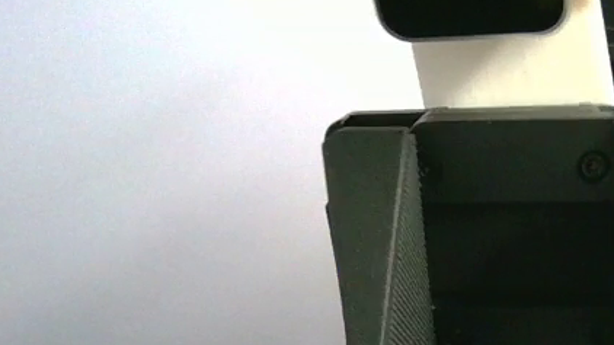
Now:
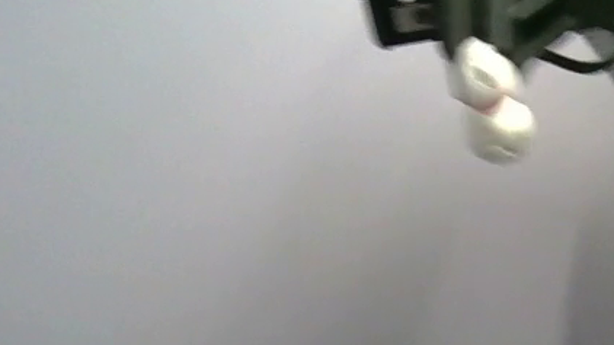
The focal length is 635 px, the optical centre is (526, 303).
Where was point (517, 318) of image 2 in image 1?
hidden
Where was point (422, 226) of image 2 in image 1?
hidden
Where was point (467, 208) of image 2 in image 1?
hidden
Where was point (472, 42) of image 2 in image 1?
moved
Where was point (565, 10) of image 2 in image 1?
moved
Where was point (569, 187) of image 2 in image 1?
hidden
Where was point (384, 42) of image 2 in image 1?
moved
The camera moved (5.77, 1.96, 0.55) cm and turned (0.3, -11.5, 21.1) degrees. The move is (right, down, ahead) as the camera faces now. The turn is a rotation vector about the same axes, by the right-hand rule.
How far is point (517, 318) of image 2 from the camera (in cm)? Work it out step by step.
In image 1: hidden, so can't triangulate
Depth ≈ 74.5 cm
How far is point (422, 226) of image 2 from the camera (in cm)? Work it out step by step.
In image 1: hidden, so can't triangulate
Depth ≈ 70.8 cm
